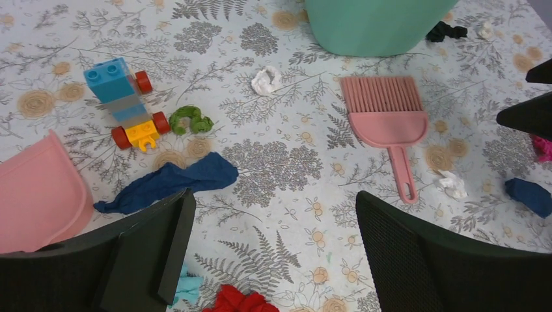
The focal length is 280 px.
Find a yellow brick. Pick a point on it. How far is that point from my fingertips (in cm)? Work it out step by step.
Where the fingertips would meet: pixel (273, 194), depth: about 14.9 cm
Yellow brick: pixel (142, 134), depth: about 31.9 cm
Forward = object depth - fingertip depth = 31.9 - 14.9 = 17.0 cm
Right of the fingertips: about -15.2 cm
Down from the fingertips: about -4.6 cm
Total distance = sqrt(forward^2 + right^2 + down^2) = sqrt(17.0^2 + (-15.2)^2 + (-4.6)^2) = 23.3 cm
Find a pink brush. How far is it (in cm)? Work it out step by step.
Position in the image: (388, 116)
Edge pixels: (372, 77), (417, 193)
Apparent span = sqrt((417 - 372)^2 + (193 - 77)^2) = 124 px
Real span: about 18.2 cm
Depth = focal length * real span / apparent span = 280 * 18.2 / 124 = 41.1 cm
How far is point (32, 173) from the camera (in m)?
0.313
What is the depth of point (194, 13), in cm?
42.2
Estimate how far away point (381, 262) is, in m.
0.110
